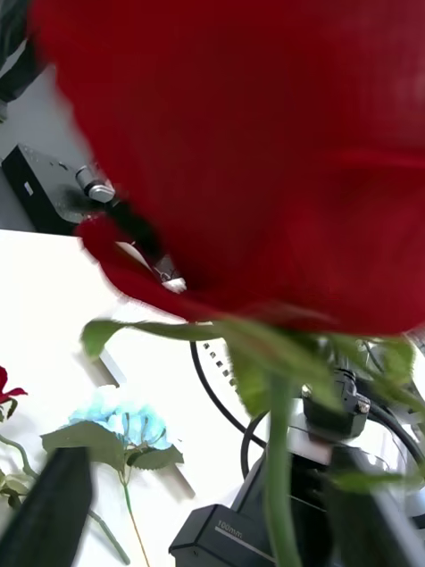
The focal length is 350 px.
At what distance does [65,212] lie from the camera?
2.01 meters

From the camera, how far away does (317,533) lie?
159mm

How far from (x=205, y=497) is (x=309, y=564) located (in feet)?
1.59

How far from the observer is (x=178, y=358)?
0.80 m

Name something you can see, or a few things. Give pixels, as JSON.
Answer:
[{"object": "stem", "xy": [279, 479]}]

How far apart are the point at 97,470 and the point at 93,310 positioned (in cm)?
29.5

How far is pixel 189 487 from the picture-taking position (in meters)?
0.57

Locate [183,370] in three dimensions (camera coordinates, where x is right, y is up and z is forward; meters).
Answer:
(-0.065, -0.194, 0.782)

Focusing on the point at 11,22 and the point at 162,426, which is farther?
the point at 11,22

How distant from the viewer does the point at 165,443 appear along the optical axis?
0.46 m

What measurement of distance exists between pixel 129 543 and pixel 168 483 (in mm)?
120

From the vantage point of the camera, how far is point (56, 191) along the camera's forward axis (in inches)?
81.79

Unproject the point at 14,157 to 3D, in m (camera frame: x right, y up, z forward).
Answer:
(-1.173, 0.749, 2.052)

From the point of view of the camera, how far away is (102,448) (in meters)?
0.43

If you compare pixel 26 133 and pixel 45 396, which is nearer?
pixel 45 396

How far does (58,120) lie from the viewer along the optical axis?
3373mm

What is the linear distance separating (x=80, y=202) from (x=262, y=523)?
2.34 m

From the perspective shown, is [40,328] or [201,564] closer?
[201,564]
